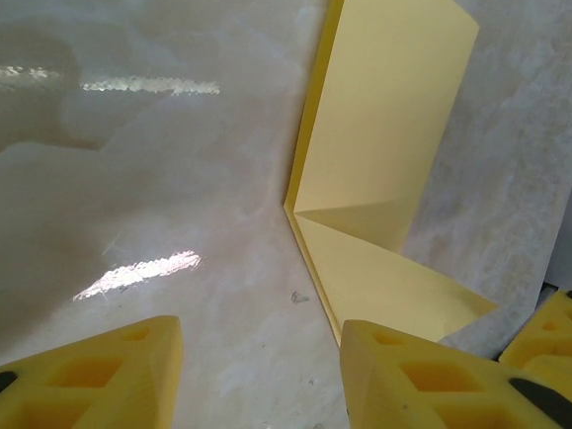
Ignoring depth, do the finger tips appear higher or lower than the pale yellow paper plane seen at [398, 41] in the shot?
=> lower
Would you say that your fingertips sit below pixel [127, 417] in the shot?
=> no
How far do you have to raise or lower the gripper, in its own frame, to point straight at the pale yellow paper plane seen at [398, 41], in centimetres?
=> 5.9 up
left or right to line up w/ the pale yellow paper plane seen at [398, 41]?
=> right
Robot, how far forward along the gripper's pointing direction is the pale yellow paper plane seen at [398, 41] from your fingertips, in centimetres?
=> 10.2
